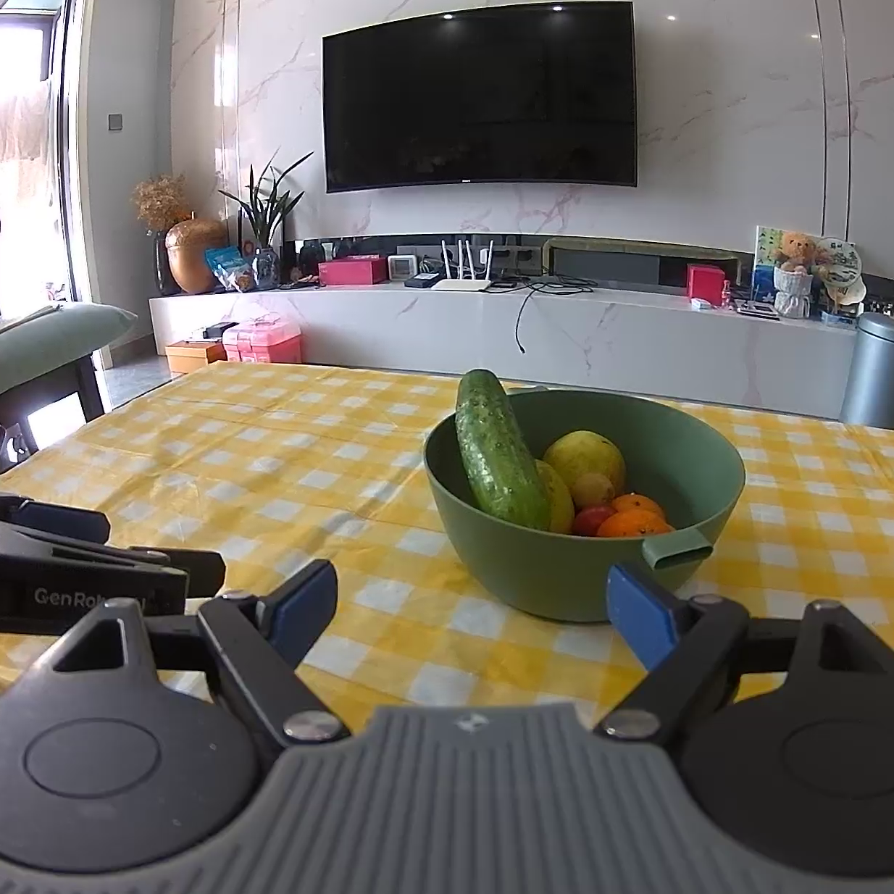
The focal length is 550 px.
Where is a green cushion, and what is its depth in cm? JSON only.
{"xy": [97, 323], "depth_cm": 79.6}
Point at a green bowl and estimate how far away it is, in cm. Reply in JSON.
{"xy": [681, 464], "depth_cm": 37.0}
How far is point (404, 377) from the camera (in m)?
0.698
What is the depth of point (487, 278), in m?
1.962
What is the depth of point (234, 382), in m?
0.714
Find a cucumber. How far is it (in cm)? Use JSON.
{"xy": [508, 487], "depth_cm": 26.7}
